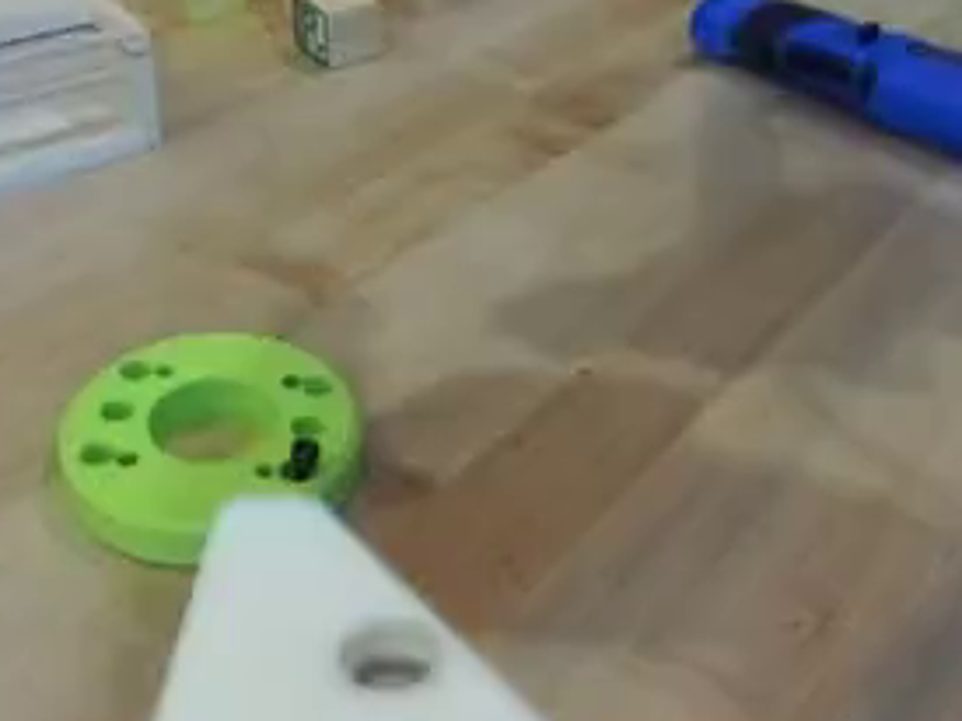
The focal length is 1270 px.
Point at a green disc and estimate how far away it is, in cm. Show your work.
Location: (215, 418)
Edges: (71, 496), (342, 382)
Size in the image = sqrt((342 - 71)^2 + (496 - 382)^2) = 294 px
Physical size: about 8.7 cm
Distance = focal length * physical size / size in the image = 1270 * 8.7 / 294 = 37.6 cm
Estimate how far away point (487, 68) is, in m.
0.626
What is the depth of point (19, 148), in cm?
51.0
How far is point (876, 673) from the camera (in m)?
0.358
